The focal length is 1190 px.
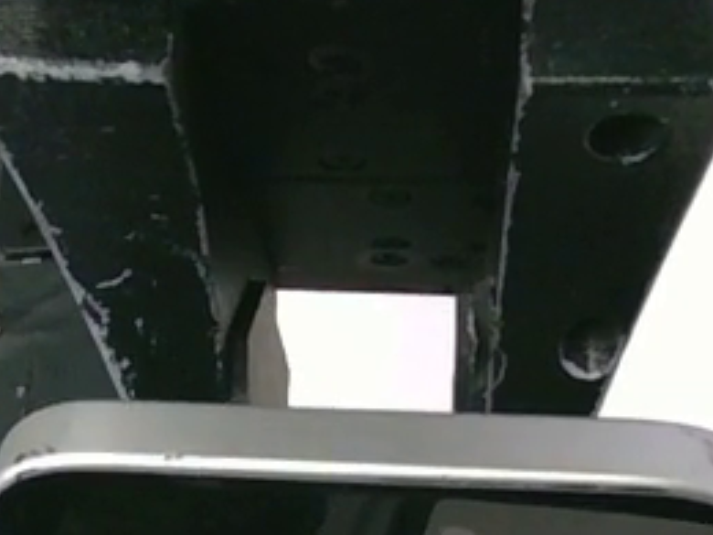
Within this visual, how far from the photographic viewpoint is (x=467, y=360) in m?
0.165

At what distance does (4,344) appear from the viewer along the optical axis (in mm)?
442

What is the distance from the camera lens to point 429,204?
6.21 inches

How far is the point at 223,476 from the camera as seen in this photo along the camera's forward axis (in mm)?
101

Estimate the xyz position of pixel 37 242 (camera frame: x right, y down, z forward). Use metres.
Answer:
(-0.122, -0.008, 0.460)

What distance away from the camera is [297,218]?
16.1 cm

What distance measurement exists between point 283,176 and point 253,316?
20mm

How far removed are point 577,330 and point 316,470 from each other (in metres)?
0.057

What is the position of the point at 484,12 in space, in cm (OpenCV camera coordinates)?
(1.4, -2.6, 12.6)

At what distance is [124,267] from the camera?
144 millimetres

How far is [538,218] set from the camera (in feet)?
0.439

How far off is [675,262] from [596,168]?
30.9 cm

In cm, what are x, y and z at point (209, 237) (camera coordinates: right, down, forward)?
(-1.7, -0.3, 14.2)

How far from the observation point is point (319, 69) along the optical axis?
5.33 inches

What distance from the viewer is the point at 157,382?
0.517 feet
